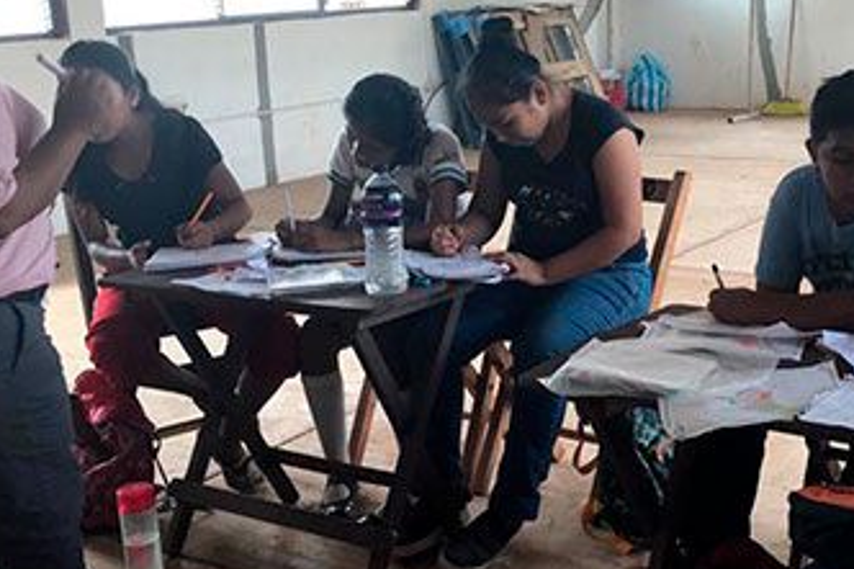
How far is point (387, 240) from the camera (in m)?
2.553
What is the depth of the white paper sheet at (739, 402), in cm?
183.8
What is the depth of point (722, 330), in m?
2.205
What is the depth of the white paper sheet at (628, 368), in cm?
195.5
